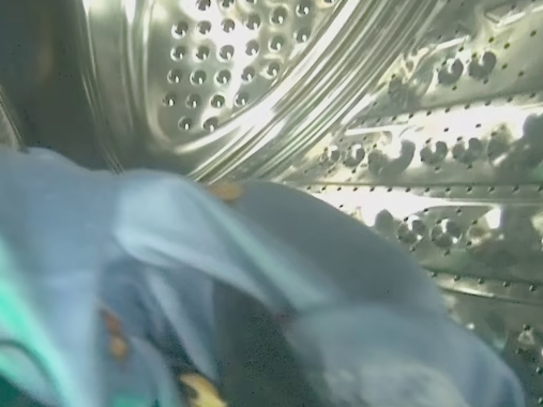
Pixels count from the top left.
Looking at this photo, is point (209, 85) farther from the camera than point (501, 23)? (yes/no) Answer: yes
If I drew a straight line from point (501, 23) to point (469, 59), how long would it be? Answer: 20 mm
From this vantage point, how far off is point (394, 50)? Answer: 301 mm
